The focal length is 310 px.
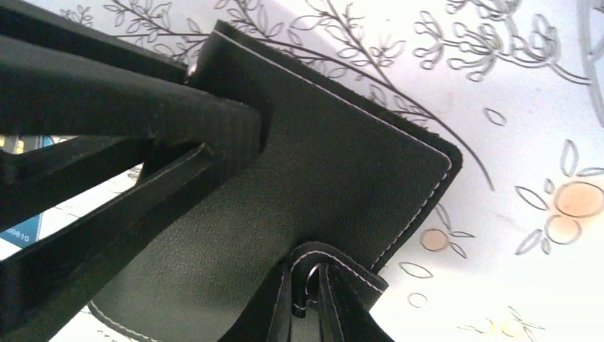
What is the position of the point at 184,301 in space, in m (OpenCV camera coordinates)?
(-0.041, 0.044, 0.105)

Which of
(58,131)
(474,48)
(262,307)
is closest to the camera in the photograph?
(58,131)

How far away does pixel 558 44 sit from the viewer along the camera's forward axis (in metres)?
0.083

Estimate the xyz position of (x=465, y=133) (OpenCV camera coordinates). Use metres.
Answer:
(0.049, -0.012, 0.091)

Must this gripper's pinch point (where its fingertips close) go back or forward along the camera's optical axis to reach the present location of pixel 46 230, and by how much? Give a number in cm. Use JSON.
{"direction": "forward", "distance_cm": 3.2}

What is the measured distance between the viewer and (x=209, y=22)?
9.8 cm

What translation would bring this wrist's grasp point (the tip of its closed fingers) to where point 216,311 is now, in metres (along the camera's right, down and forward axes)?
(-0.032, 0.014, 0.010)

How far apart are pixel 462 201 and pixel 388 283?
0.037 m

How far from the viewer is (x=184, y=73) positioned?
0.289 ft

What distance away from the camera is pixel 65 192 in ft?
0.286

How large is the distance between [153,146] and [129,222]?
3.4 cm

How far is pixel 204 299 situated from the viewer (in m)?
0.104

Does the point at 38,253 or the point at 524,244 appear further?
the point at 524,244

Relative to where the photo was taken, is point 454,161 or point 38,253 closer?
point 38,253

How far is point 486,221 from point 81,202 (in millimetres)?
149

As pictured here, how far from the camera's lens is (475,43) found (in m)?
0.086

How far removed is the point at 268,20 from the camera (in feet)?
0.311

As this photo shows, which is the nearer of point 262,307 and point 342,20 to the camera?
point 262,307

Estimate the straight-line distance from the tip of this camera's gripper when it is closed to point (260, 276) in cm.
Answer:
1.7

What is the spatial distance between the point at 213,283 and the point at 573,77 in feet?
0.407

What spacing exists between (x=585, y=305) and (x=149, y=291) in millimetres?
142

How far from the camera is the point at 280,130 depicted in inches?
3.40

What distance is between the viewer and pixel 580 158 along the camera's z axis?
87mm

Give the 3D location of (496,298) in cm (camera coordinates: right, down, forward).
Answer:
(6.4, 4.1, 10.0)

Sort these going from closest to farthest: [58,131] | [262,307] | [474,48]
[58,131] < [262,307] < [474,48]

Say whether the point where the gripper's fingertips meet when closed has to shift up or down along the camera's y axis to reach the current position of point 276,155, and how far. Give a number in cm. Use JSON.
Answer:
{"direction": "up", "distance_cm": 3.9}

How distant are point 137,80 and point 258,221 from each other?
5.3cm
